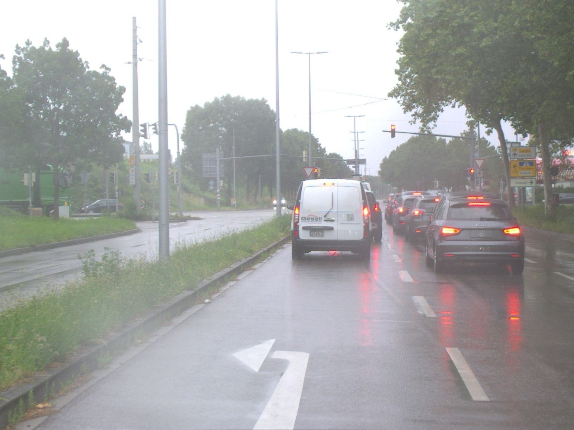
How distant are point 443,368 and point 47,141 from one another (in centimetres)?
4827

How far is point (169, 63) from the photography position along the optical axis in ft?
64.1

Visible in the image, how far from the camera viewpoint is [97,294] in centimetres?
1274

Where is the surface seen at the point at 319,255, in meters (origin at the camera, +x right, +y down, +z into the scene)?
(0.74, 0.91, 27.74)

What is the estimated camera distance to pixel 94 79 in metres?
58.0

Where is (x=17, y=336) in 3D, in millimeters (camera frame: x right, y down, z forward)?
(-2191, 981, 9972)

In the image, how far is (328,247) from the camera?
27.1 m

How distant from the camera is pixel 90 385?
931 cm

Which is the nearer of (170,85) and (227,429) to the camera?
(227,429)

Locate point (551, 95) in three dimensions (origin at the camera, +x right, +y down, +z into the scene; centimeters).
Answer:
(999, -447, 4651)

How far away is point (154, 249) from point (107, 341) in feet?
21.8

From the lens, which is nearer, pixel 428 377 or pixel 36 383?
pixel 36 383

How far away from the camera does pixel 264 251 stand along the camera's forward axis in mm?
26525

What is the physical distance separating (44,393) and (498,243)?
50.8 feet

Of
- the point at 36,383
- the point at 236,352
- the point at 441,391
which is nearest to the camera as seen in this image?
the point at 36,383

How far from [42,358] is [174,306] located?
5.29m

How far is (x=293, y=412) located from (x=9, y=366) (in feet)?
6.82

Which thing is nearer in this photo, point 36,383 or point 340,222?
point 36,383

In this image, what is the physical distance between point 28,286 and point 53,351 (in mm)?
3097

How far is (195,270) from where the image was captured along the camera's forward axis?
18182 mm

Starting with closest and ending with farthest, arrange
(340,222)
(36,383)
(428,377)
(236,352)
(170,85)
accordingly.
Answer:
(36,383) → (428,377) → (236,352) → (170,85) → (340,222)

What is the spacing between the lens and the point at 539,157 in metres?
68.4

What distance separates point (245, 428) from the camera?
7.84 meters
